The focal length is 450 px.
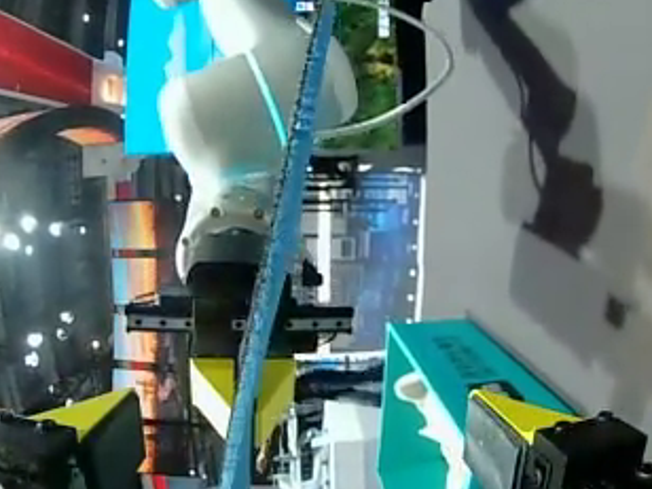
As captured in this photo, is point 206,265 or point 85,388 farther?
point 85,388

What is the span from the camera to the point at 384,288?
193.09 inches

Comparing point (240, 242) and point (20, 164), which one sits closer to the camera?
point (240, 242)

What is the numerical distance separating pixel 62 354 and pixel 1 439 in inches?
281.09

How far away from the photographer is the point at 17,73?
387.4cm

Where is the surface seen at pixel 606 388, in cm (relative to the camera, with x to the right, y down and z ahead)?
(27.3, 14.1, 35.8)

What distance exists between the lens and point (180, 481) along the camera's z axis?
635.8 centimetres

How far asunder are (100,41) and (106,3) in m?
0.667

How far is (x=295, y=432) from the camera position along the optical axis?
587.1 centimetres

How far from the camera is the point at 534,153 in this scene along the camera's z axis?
19.65 inches

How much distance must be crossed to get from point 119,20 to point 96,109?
73.40 inches

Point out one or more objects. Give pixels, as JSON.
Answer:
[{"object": "insole", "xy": [278, 261]}]

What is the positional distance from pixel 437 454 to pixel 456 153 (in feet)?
1.822

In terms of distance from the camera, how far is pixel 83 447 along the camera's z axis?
0.251 ft

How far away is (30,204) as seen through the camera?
505.1cm

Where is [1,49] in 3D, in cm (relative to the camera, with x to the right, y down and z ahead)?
(-347.7, -207.0, 352.5)

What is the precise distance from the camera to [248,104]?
357 mm

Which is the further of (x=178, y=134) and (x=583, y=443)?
(x=178, y=134)
